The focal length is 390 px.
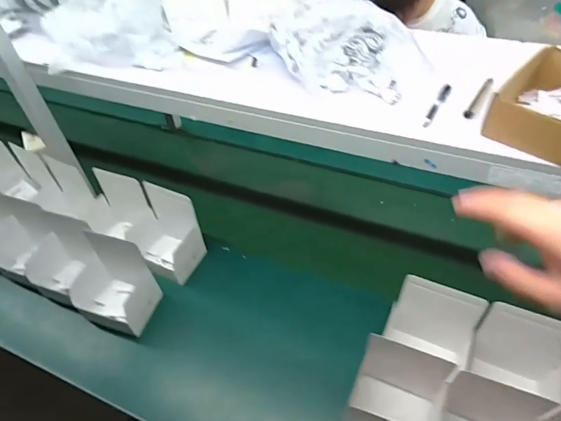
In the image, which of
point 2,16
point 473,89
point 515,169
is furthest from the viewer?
point 2,16

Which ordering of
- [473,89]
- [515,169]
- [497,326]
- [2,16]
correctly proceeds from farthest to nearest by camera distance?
[2,16]
[497,326]
[473,89]
[515,169]

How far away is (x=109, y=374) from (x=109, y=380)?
0.015m

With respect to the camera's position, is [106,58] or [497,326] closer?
[106,58]

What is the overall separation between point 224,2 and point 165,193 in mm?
443

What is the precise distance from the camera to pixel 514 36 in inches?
85.09

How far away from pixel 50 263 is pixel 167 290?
1.043 ft

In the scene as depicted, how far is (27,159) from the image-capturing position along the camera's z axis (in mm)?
1155

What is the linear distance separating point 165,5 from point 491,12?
6.597 feet

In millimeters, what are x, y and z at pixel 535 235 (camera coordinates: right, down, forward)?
(193, 19, 294)

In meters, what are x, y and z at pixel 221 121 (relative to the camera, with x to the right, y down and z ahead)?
(-0.117, -0.176, 0.777)

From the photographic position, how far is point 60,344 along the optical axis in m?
0.880

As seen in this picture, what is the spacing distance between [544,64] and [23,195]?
1277 mm

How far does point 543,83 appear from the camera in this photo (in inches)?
25.60

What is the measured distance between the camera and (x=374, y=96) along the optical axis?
26.75 inches

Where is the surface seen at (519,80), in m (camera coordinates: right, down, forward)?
(0.397, -0.216, 0.647)

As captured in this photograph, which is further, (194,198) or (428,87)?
(194,198)

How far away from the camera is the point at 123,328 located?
90.2cm

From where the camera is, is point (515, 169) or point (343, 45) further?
point (343, 45)

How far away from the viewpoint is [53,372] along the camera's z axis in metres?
0.825

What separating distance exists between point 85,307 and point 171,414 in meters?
0.326

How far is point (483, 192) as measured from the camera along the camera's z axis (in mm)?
356

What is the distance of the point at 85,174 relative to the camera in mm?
1037
